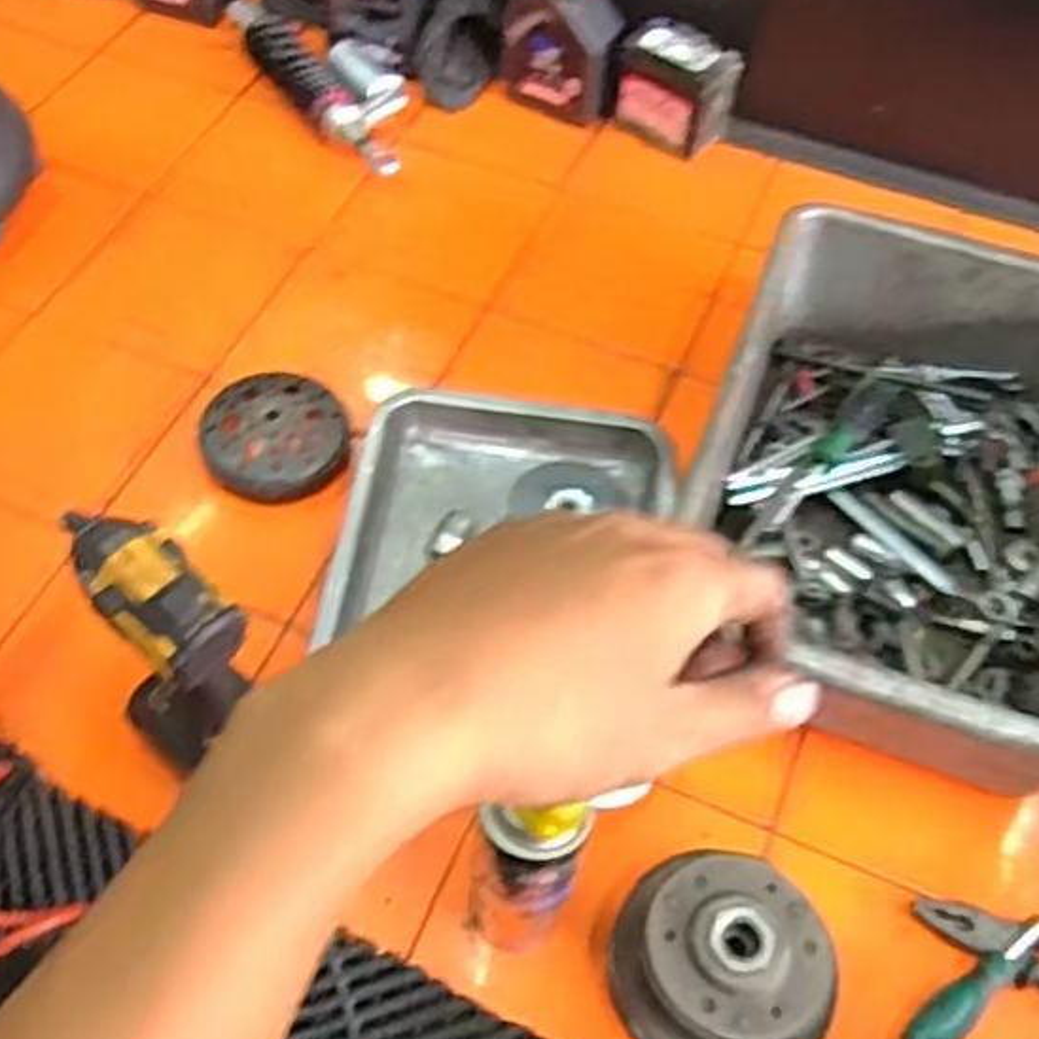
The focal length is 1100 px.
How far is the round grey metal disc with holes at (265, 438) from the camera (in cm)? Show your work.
Opposite edges: (196, 436), (352, 436)
Actual size ≈ 13.8 cm
Size in the image = 352 - 196 = 156 px
Depth = focal length × actual size / size in the image = 1100 × 13.8 / 156 = 97.3 cm
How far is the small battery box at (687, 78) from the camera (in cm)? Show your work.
Opposite edges: (615, 57), (732, 112)
Actual size ≈ 14.1 cm
Size in the image = √((732 - 615)² + (112 - 57)²) = 129 px
Depth = focal length × actual size / size in the image = 1100 × 14.1 / 129 = 120.2 cm
